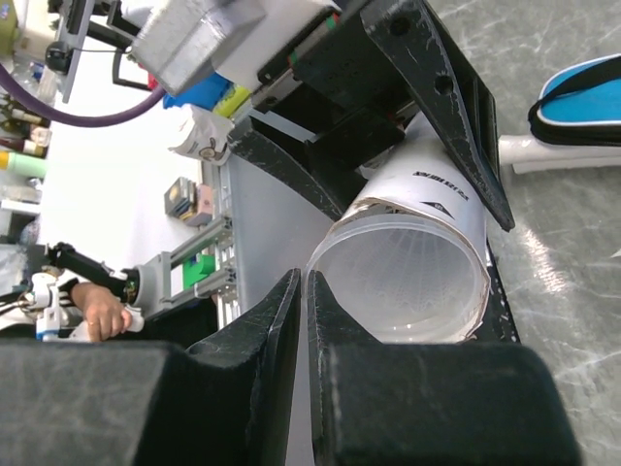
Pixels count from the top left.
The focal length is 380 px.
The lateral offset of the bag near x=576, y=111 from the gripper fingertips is 23.2cm right.
